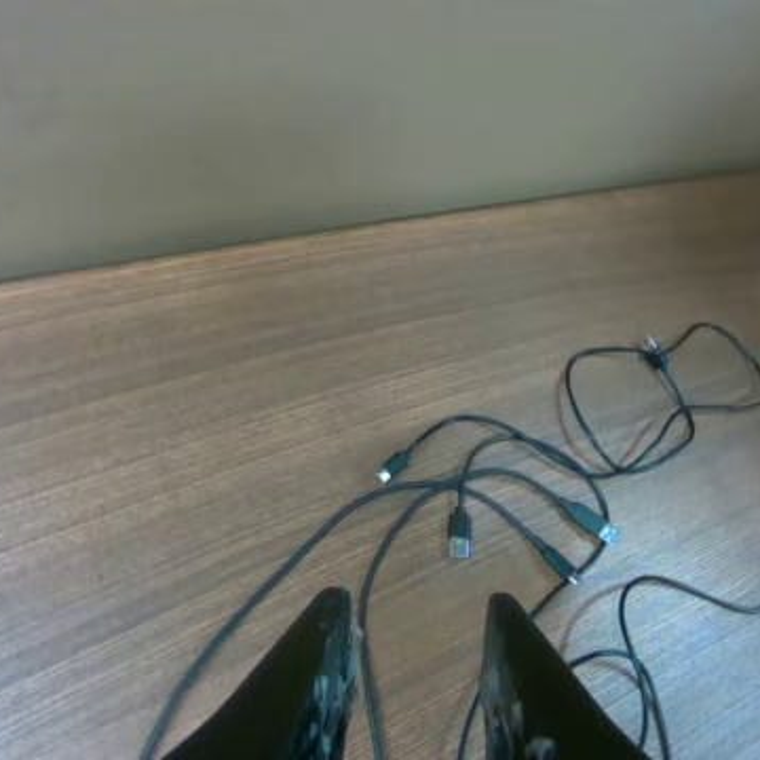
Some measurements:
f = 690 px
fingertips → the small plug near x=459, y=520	14.6 inches.
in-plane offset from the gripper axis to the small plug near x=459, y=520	Right: 0.9 inches, then down: 8.4 inches.
